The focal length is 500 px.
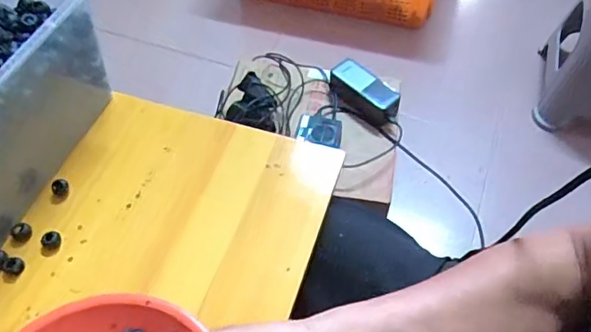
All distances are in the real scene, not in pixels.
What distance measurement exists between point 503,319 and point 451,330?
0.040 m

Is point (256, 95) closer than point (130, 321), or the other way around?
point (130, 321)

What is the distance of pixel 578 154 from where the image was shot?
1.192 m

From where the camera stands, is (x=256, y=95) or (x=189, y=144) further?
(x=256, y=95)

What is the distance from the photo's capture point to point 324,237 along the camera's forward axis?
536 millimetres

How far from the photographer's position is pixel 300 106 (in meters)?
0.900

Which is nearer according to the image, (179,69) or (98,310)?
(98,310)

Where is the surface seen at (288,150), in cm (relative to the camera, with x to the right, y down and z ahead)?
(-0.6, -1.6, 51.8)

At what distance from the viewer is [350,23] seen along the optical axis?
1.443 m

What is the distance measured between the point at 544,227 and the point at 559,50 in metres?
0.510

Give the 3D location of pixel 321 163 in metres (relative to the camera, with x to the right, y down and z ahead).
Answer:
(0.027, -0.003, 0.514)

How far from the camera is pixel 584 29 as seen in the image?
101.4 cm

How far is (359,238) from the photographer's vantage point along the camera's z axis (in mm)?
535

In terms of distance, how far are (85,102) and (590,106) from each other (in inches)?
43.78

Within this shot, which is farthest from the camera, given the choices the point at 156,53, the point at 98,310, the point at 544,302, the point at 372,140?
the point at 156,53

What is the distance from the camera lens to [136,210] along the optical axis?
50.2 cm

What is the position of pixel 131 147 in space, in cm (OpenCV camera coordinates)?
(-16.3, -1.9, 52.8)

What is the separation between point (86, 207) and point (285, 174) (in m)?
0.188

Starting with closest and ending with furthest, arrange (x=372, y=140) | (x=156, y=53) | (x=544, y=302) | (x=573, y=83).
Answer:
(x=544, y=302)
(x=372, y=140)
(x=573, y=83)
(x=156, y=53)

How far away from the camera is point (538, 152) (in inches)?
44.92

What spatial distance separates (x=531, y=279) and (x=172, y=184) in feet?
1.120

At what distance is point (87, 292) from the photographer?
1.520ft
